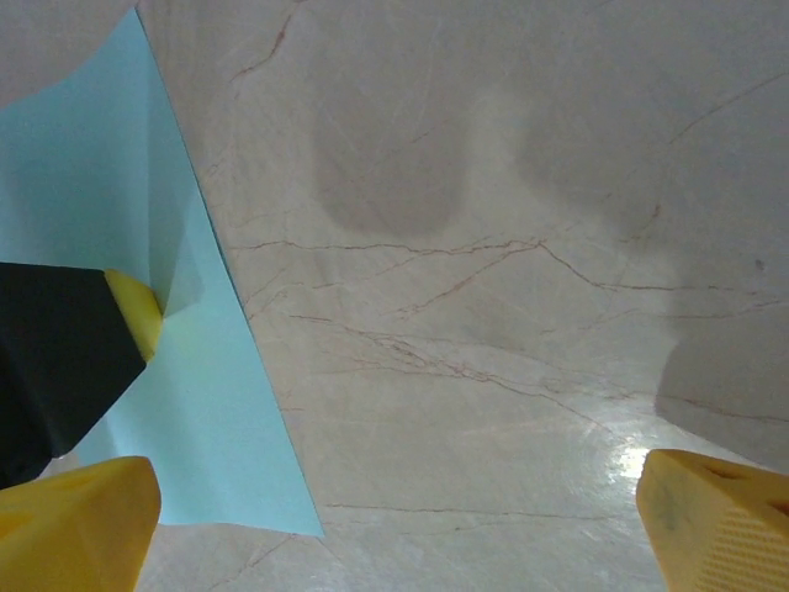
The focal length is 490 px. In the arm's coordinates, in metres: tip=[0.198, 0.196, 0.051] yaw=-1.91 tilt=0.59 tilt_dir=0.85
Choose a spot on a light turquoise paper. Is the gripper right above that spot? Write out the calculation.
Light turquoise paper: pixel (100, 191)
Spot straight below the gripper: (481, 396)
Gap right in the picture ~ -0.166 m
Gap up in the picture ~ 0.053 m
Picture right, in the arm's axes = (cos(yaw), sin(yaw)) = (cos(-1.91), sin(-1.91)) = (-0.333, -0.943)
Picture up, in the arm's axes = (-sin(yaw), cos(yaw)) = (0.943, -0.333)
Move = gap right * picture right + gap up * picture up = -0.166 * (-0.333, -0.943) + 0.053 * (0.943, -0.333) = (0.105, 0.139) m
New position = tip + move = (0.198, 0.196) + (0.105, 0.139) = (0.303, 0.335) m
Distance to move = sqrt(0.105**2 + 0.139**2) = 0.174 m
Lined up (within 0.02 m)? 0.174 >= 0.02, so no
